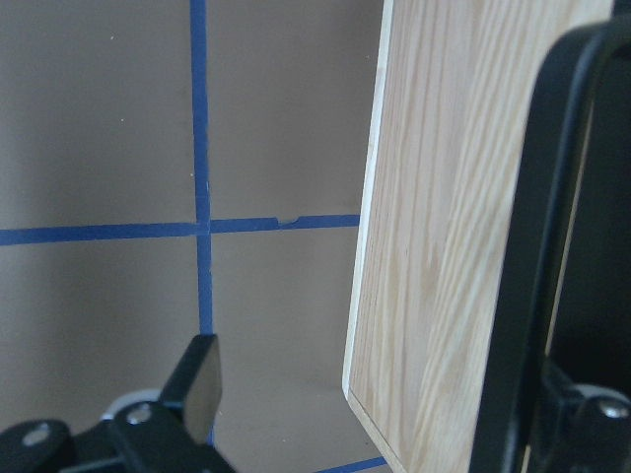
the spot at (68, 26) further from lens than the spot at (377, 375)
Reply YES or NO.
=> NO
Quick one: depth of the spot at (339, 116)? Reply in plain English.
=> In camera coordinates, the spot at (339, 116) has a depth of 13.5 inches.
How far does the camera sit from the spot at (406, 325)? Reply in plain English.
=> The spot at (406, 325) lies at roughly 11.7 inches from the camera.
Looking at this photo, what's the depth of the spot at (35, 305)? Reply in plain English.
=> From where the picture was taken, the spot at (35, 305) is about 12.1 inches away.
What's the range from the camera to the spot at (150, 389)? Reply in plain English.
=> The spot at (150, 389) lies at roughly 13.6 inches from the camera.
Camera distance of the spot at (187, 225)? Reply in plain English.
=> The spot at (187, 225) lies at roughly 12.8 inches from the camera.
